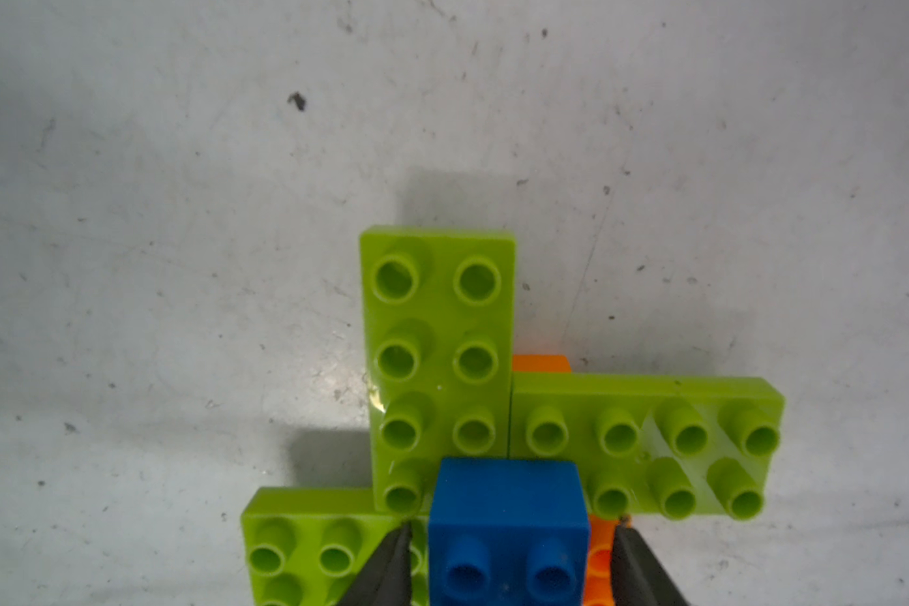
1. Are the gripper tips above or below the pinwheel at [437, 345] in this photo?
Below.
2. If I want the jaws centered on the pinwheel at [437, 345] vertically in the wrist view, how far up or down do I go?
4.0 cm up.
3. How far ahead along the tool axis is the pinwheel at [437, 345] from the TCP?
1.6 cm.
